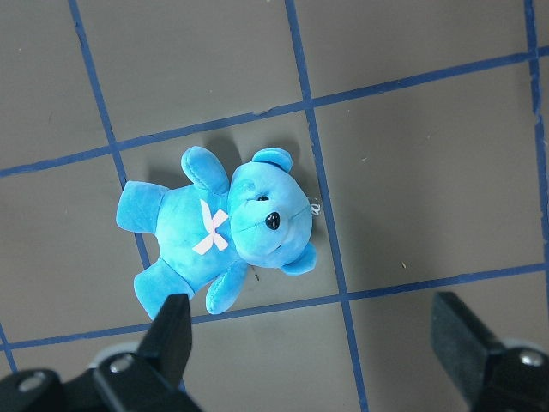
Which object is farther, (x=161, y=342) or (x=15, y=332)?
(x=15, y=332)

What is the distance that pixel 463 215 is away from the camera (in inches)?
17.53

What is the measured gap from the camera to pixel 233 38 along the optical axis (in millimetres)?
441

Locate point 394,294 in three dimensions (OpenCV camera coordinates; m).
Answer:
(0.136, 0.105, 0.467)

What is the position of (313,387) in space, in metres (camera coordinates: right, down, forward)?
(0.044, 0.227, 0.494)

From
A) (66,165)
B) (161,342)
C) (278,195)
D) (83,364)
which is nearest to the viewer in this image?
(161,342)

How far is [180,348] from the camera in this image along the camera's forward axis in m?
0.127

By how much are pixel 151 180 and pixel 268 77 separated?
0.604ft

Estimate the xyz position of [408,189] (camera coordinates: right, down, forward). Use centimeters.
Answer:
(14.7, -1.8, 44.7)

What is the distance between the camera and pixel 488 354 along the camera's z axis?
104 mm

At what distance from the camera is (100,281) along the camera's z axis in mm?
503

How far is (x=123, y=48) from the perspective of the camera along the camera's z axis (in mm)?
456

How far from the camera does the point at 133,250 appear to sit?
1.615 ft

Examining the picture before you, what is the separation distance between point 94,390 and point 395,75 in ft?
1.368

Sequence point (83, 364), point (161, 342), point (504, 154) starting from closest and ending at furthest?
point (161, 342), point (504, 154), point (83, 364)

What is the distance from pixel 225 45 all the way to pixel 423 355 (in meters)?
0.428

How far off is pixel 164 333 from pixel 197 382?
1.448 feet

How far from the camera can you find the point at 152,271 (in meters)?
0.430

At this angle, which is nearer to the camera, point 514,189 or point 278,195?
point 278,195

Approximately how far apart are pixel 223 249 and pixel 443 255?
0.817 feet

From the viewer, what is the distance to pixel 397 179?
447mm

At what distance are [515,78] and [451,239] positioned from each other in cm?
18.5

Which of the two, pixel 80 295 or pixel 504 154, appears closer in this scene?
pixel 504 154
